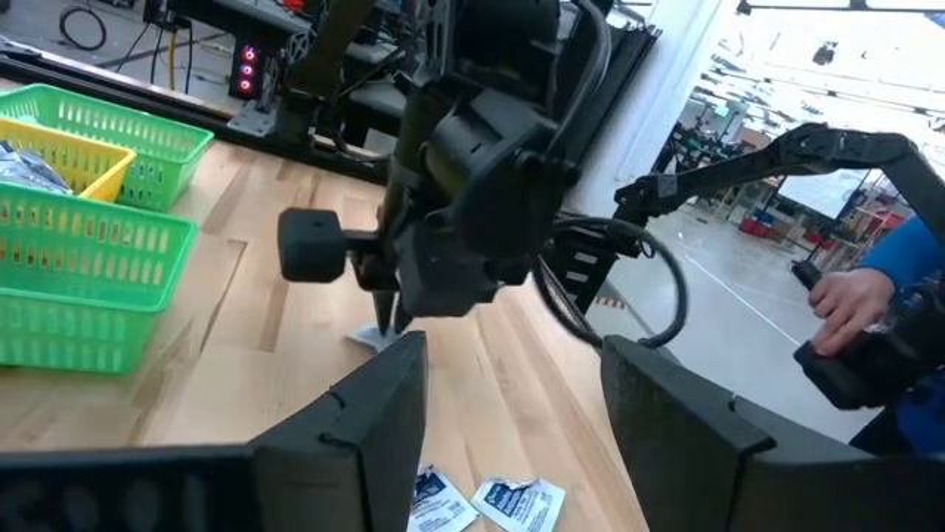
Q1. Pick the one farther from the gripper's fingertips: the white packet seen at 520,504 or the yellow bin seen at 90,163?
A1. yellow bin

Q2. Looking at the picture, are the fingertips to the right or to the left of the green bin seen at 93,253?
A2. right

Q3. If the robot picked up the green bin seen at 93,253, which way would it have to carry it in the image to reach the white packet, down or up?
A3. down

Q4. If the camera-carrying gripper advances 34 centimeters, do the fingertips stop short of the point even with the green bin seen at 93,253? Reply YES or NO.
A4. NO

